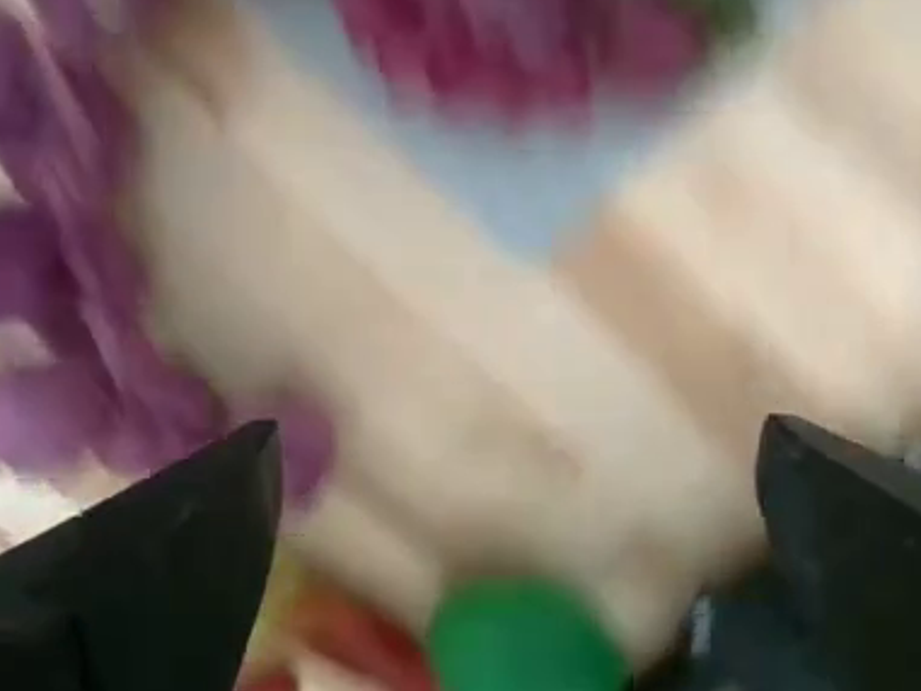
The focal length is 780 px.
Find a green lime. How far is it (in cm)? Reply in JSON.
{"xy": [528, 668], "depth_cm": 30.4}
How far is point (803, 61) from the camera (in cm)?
27.1
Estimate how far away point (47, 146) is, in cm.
26.8
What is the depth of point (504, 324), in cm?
30.9
